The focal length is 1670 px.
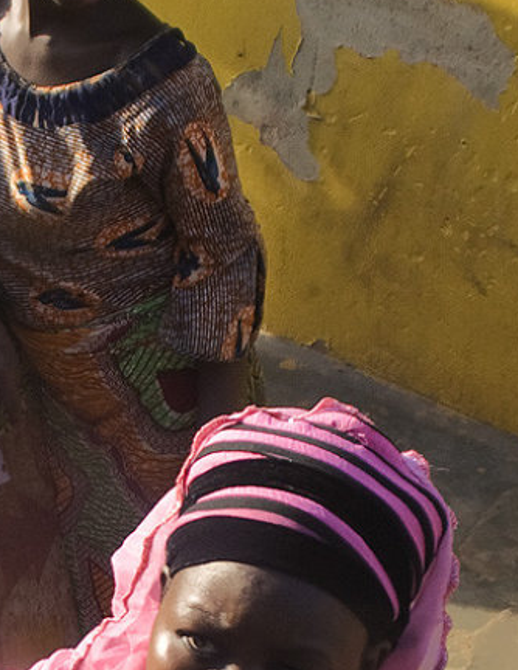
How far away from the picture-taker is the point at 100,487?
3413 millimetres

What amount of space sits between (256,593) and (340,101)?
12.6 ft

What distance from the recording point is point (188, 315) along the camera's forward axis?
10.2ft

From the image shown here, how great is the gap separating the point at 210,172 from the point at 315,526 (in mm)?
1298

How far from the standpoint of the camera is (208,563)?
1866 mm

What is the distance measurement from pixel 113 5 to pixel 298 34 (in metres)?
2.54

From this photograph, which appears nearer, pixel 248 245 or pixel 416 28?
pixel 248 245

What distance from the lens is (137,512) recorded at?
338 cm

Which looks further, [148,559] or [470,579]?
[470,579]

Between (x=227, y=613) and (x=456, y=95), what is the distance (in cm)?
363

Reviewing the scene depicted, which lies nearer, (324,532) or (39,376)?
(324,532)

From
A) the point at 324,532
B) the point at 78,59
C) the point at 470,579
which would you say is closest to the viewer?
the point at 324,532

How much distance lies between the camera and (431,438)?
5.43 m

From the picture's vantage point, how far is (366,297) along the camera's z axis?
5.64 meters

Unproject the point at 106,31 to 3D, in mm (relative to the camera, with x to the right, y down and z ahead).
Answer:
(-280, -555, 3066)

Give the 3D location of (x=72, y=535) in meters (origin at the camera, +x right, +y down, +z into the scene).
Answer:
(-0.39, 0.42, 3.50)

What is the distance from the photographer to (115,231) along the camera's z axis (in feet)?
10.1

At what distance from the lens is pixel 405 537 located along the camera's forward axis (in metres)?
1.89

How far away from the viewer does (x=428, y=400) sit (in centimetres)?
562

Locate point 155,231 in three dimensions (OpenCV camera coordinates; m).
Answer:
(-0.19, -0.19, 3.11)

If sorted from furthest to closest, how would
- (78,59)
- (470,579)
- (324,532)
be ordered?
(470,579) → (78,59) → (324,532)

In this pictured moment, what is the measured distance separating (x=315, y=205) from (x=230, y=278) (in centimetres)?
260

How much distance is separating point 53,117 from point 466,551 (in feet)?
7.66
